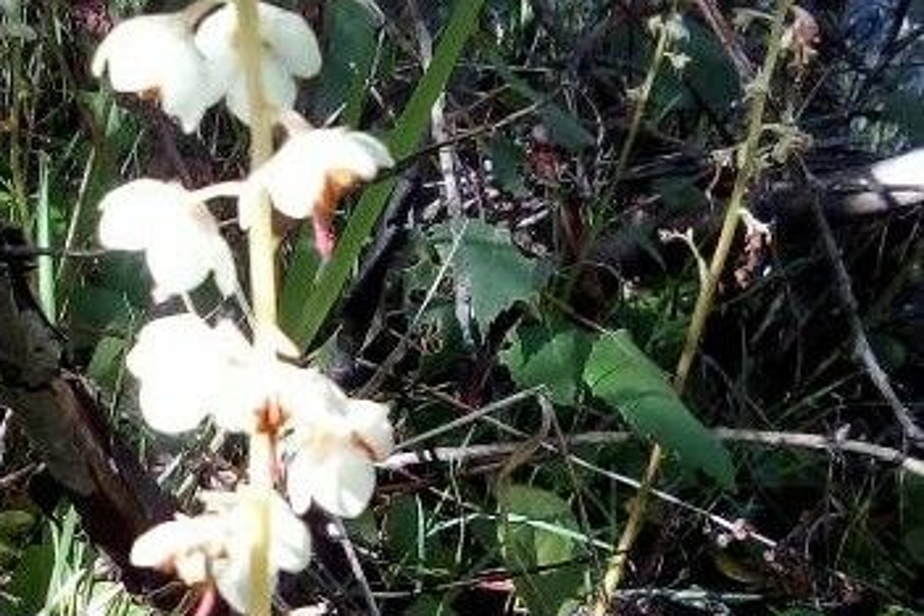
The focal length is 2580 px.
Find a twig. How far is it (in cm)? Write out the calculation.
Location: (859, 333)
Opposite edges: (812, 190), (914, 446)
Apparent span = √((914 - 812)² + (446 - 190)²) = 276 px
Physical span ≈ 8.6 cm
Depth = focal length · physical span / apparent span = 2580 · 8.6 / 276 = 80.4 cm
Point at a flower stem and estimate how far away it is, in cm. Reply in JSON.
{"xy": [709, 280], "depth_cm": 78.0}
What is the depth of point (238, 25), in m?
0.51
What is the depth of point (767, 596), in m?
0.84
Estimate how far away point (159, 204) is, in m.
0.52
